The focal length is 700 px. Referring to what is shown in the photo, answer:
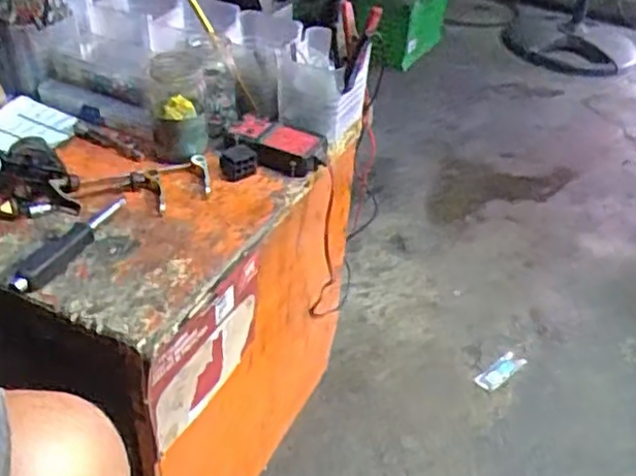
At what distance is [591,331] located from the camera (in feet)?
4.131

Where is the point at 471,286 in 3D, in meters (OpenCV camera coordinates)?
(0.297, 0.094, 1.362)

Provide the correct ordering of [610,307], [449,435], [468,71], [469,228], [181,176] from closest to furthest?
[181,176], [449,435], [610,307], [469,228], [468,71]

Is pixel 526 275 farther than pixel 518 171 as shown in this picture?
No

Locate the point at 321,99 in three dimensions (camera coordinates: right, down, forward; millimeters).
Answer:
(4, -157, 801)

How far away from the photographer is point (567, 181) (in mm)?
1676

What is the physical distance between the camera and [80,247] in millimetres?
656

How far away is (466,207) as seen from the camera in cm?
153.3

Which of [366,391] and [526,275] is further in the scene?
[526,275]

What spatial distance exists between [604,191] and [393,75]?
1.872 ft

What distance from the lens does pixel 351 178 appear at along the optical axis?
0.917 m

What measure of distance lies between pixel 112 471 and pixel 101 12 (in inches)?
24.04

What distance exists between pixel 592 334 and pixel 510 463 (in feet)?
1.087

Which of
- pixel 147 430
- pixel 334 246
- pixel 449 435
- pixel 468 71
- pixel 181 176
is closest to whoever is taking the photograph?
pixel 147 430

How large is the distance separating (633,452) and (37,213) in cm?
94.3

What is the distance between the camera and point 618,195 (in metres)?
1.653

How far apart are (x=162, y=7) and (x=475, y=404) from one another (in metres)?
0.762

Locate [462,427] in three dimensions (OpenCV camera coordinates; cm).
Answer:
(22.6, 29.8, 110.1)

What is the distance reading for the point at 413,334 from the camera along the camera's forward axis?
125.9 cm

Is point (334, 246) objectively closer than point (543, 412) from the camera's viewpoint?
Yes

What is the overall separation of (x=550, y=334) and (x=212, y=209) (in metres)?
0.773

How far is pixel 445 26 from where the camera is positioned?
2230 mm

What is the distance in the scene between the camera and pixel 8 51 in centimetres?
81.1
